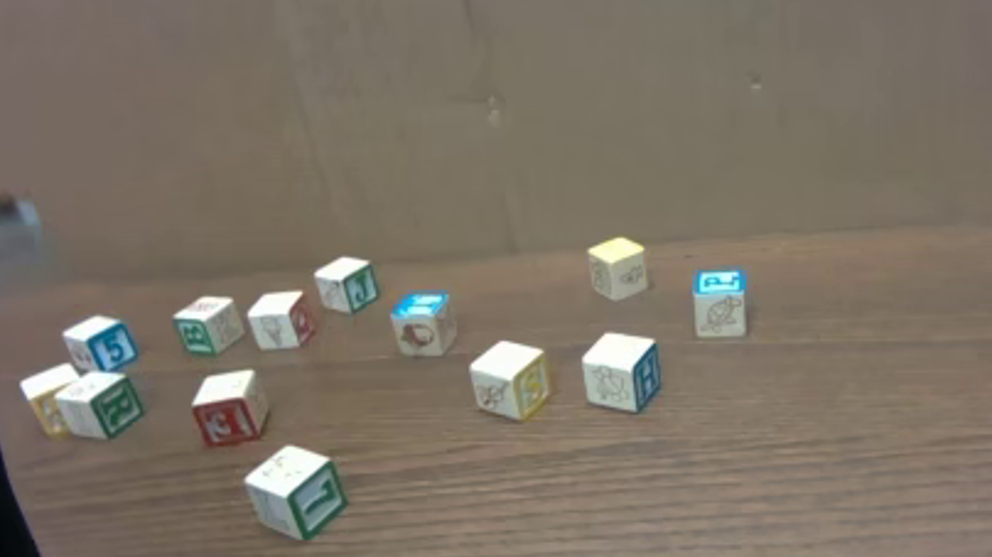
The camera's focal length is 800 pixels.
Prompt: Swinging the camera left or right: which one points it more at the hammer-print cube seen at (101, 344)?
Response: left

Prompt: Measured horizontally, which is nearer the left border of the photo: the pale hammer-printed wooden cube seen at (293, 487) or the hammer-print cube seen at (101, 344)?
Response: the hammer-print cube

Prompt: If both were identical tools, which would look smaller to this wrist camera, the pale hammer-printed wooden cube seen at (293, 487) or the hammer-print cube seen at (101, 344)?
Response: the hammer-print cube

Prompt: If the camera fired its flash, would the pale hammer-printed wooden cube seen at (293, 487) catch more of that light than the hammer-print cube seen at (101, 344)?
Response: yes

